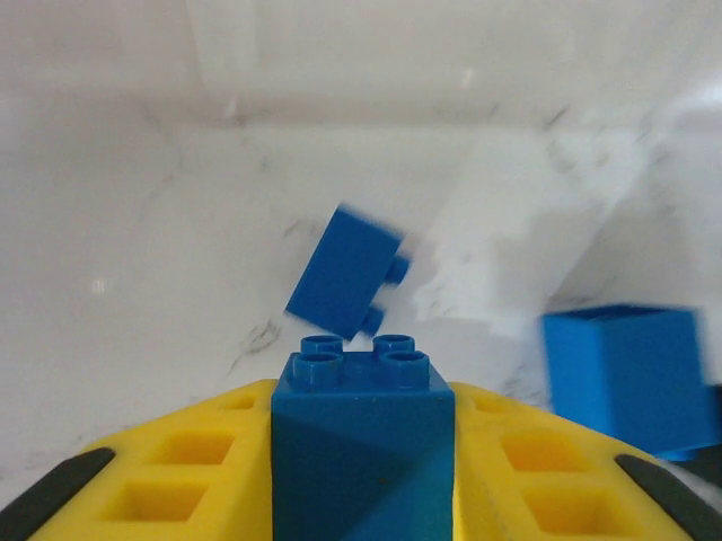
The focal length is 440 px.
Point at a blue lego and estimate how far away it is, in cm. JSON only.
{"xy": [362, 452], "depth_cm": 7.6}
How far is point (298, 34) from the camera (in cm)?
14.4
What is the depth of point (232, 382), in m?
0.141
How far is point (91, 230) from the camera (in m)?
0.139
